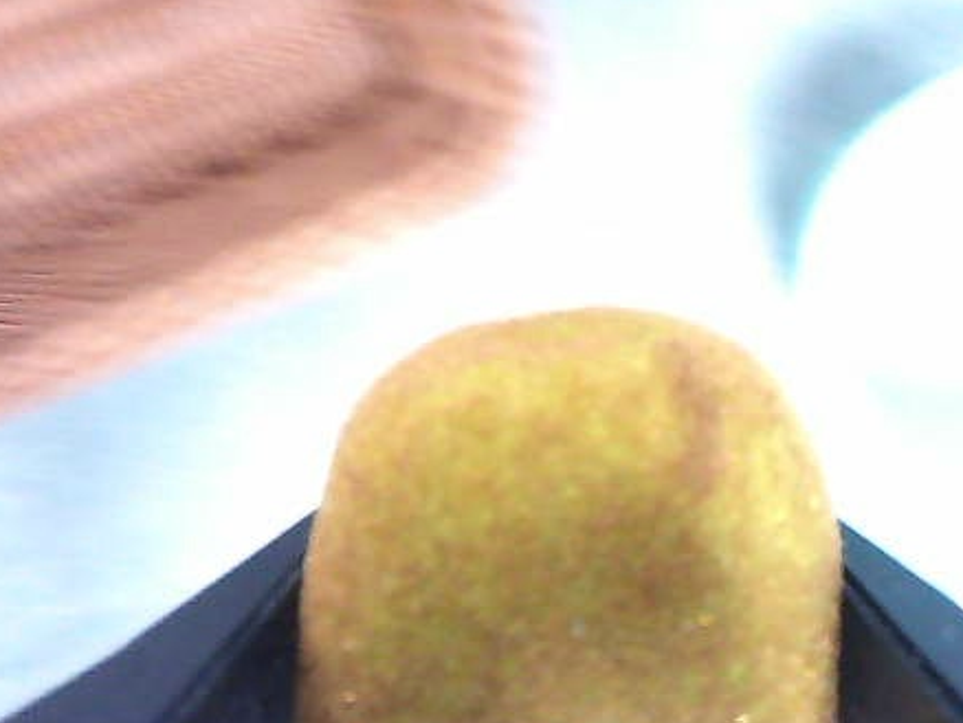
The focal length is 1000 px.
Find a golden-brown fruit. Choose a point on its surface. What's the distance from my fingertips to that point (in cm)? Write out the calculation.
Where the fingertips would meet: at (574, 531), depth ≈ 12.3 cm
Golden-brown fruit: at (577, 563), depth ≈ 8.4 cm
Ahead = object depth − fingertip depth = 8.4 − 12.3 = -3.9 cm
Right of the fingertips ≈ 0.0 cm
Down from the fingertips ≈ -0.7 cm
Distance = √(ahead² + right² + down²) = √((-3.9)² + 0.0² + (-0.7)²) = 4.0 cm
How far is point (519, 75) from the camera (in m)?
0.242
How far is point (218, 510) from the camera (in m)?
0.319
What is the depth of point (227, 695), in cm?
8.8
